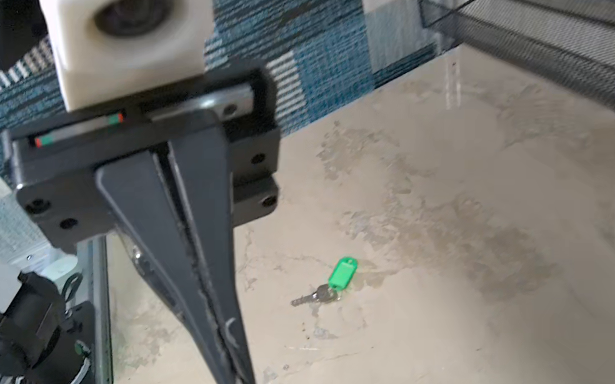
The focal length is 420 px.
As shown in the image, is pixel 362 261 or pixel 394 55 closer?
pixel 362 261

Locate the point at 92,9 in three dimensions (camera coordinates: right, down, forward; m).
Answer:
(-0.042, -0.033, 0.078)

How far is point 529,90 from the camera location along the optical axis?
0.665 meters

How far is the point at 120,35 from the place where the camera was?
9.3cm

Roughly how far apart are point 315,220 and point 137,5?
50.1 cm

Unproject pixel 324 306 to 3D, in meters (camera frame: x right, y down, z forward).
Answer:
(0.015, 0.122, 0.481)

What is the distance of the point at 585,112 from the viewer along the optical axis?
0.605 metres

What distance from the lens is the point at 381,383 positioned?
40.6 cm

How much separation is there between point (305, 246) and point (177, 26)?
0.469 m

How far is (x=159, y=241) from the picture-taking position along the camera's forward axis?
0.128 m

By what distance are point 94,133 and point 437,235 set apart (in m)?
0.442

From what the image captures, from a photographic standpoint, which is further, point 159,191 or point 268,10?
point 268,10

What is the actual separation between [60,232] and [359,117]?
61.6 centimetres

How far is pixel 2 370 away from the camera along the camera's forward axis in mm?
404

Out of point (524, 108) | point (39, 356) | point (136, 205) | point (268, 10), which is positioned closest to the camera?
point (136, 205)

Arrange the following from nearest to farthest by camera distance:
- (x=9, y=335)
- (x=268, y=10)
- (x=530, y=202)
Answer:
(x=9, y=335) < (x=530, y=202) < (x=268, y=10)

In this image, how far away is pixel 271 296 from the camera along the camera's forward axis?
19.96 inches

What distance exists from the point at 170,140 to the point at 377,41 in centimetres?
73.1

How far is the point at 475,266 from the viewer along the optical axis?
1.558 ft

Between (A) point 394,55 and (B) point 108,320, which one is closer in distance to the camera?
(B) point 108,320

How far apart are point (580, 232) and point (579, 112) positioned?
201 millimetres

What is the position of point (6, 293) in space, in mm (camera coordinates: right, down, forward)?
(-312, 98, 392)

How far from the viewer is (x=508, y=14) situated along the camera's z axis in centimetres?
70.4
